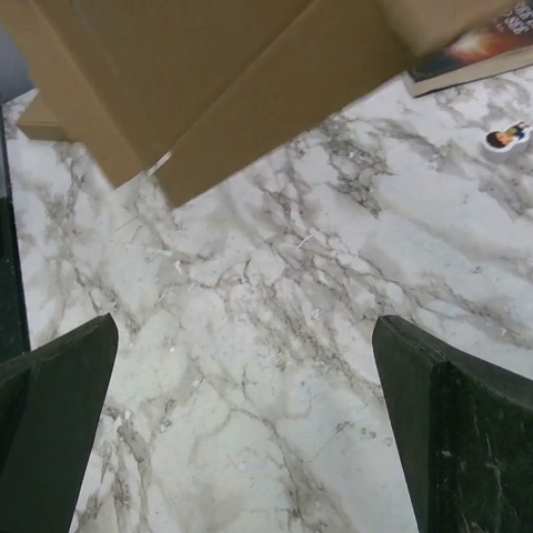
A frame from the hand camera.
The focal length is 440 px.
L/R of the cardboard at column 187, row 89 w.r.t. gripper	Left
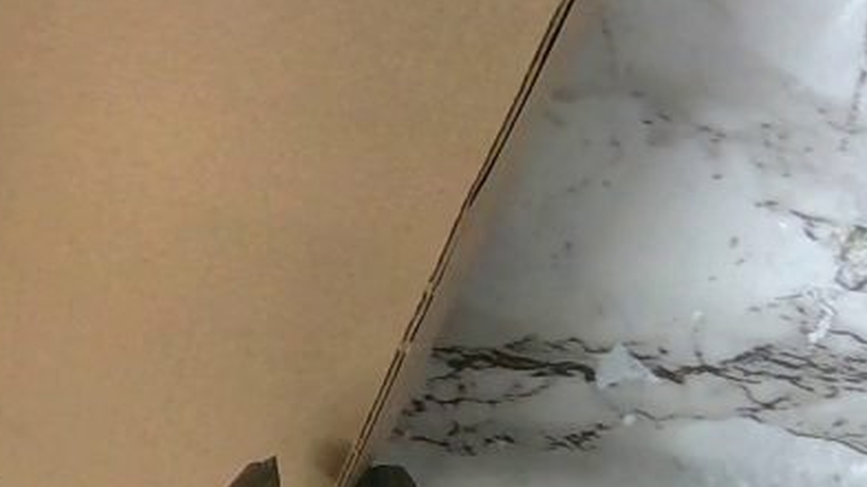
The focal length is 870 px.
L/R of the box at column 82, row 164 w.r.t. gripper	Left
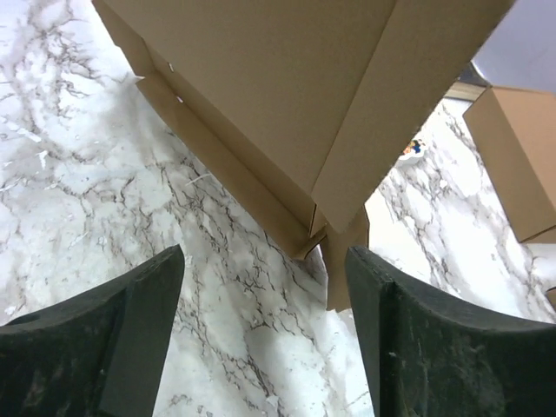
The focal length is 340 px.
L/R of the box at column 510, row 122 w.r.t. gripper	Right
